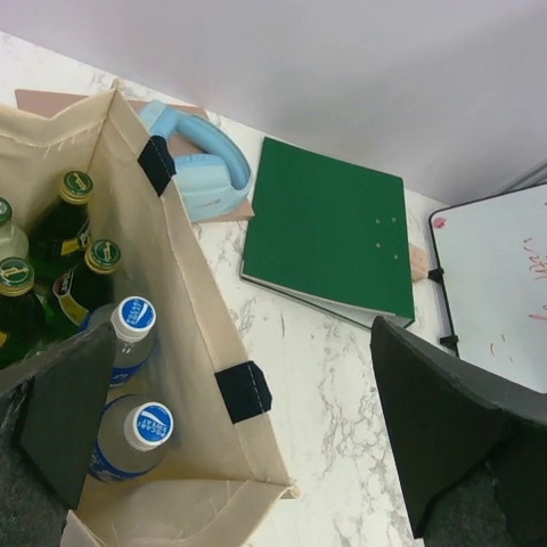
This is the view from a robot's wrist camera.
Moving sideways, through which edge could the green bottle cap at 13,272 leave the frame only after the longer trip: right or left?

right

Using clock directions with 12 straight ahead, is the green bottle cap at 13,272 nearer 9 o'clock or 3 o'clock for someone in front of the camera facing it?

3 o'clock

